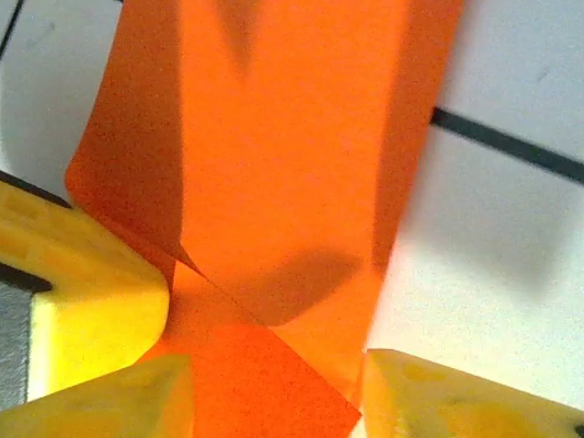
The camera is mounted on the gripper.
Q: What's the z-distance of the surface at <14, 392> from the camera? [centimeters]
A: 9.6 cm
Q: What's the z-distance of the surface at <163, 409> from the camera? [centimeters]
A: 7.4 cm
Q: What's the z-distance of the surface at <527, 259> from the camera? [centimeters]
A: 9.8 cm
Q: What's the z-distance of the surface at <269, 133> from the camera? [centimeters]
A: 12.0 cm
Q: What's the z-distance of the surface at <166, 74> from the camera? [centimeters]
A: 13.5 cm
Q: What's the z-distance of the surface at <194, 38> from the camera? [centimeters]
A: 13.1 cm
